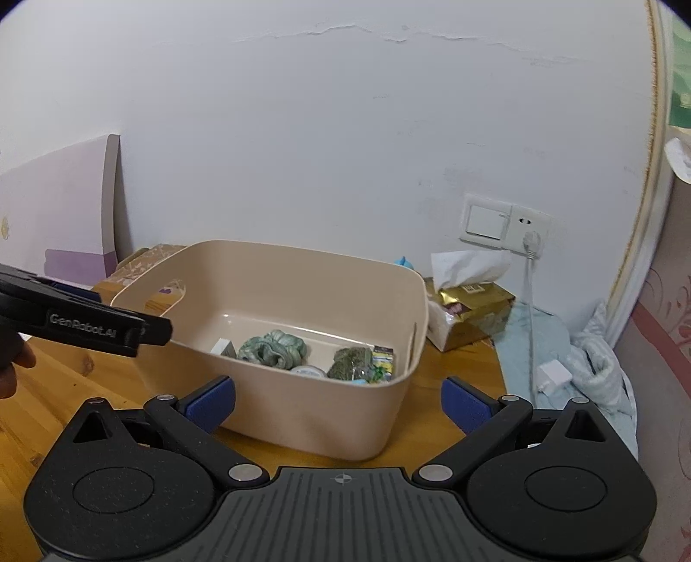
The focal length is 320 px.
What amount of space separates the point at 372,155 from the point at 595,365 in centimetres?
54.1

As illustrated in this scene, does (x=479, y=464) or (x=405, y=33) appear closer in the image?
(x=479, y=464)

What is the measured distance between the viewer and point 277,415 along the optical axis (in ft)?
0.781

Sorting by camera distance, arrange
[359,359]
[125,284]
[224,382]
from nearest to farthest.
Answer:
[224,382] < [359,359] < [125,284]

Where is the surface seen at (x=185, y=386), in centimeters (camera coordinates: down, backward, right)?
(7.2, -25.4, -13.9)

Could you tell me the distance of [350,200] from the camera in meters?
0.571

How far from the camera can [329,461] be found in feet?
0.893

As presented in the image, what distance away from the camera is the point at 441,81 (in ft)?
1.408

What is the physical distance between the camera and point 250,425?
259 mm

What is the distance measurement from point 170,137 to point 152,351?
21.77 inches

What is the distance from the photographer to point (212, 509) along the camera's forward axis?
0.046 m

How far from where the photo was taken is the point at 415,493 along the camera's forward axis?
0.052 metres

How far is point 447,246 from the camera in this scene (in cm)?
57.7

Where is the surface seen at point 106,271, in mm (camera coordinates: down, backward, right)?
(-82, -638, -588)

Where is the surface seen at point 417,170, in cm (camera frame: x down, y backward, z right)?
(-23.5, -52.0, 12.8)

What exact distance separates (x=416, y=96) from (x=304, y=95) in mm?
197

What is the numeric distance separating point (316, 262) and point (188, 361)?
20.6cm

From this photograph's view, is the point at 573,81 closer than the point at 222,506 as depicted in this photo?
No

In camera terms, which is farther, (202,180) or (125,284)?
(202,180)

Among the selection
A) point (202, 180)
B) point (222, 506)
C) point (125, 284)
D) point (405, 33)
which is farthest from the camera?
point (202, 180)

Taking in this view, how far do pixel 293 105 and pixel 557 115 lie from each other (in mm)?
478

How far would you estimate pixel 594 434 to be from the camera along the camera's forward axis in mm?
65

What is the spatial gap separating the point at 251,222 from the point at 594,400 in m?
0.728
